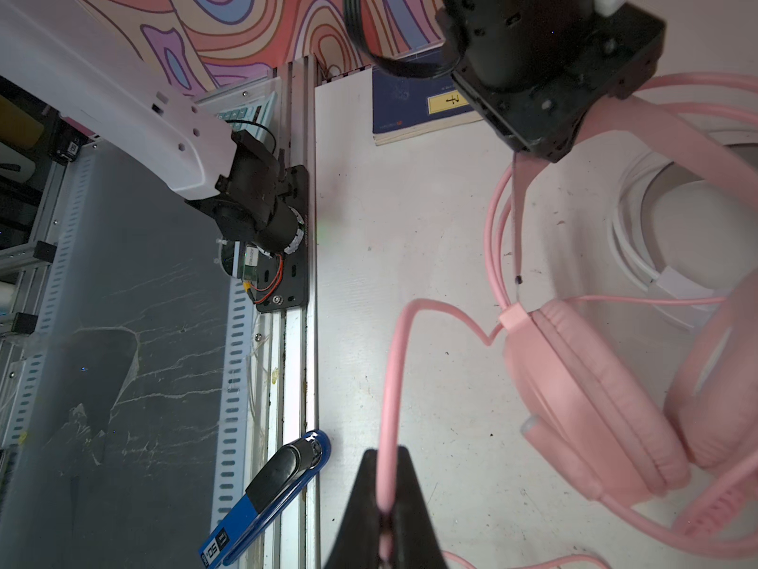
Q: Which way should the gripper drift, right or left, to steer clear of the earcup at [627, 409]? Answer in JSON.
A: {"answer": "left"}
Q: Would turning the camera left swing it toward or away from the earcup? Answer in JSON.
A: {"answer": "away from"}
